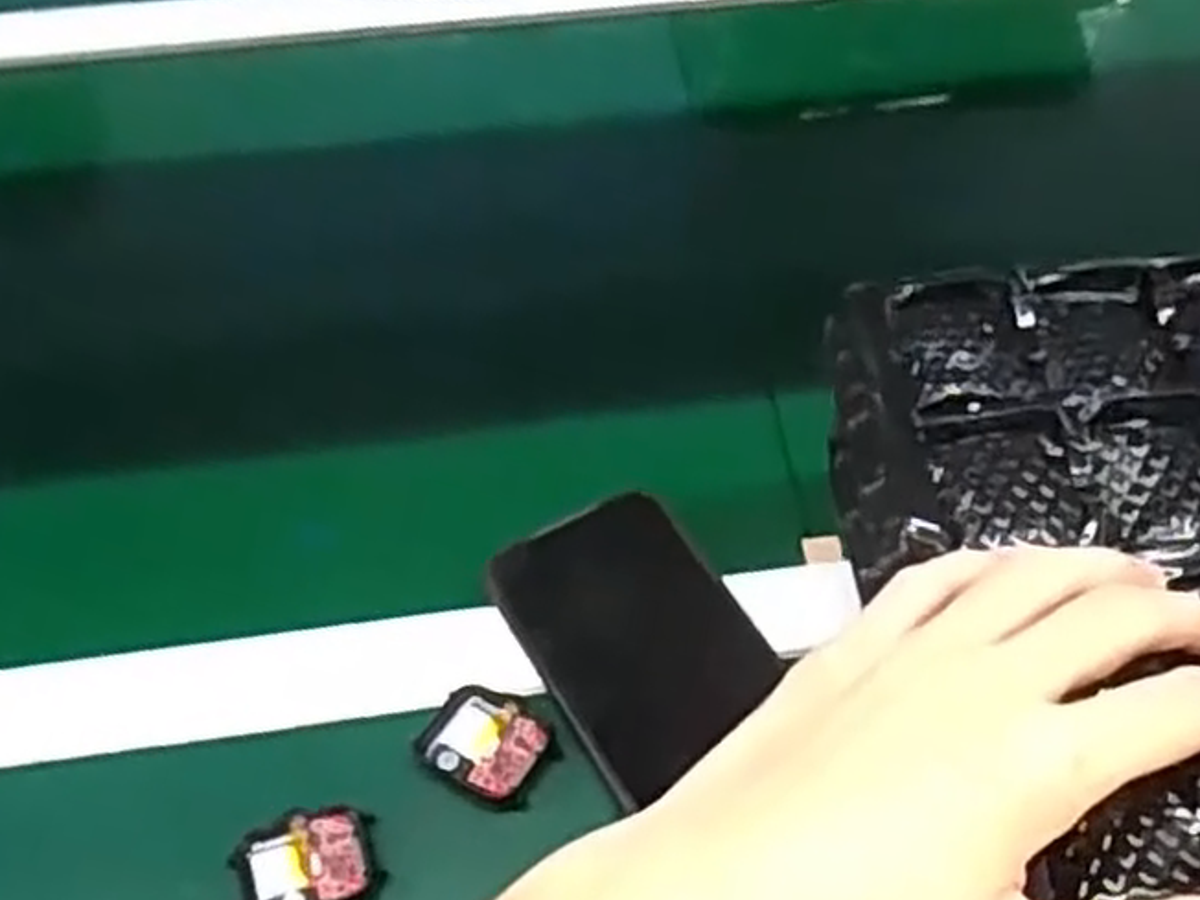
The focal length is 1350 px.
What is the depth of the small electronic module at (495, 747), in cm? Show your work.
Opposite edges: (438, 710), (536, 779)
True span ≈ 4.4 cm
Span in the image = √((536 - 438)² + (779 - 710)²) = 120 px
Distance from the camera = focal length · true span / span in the image = 1350 · 4.4 / 120 = 49.5 cm
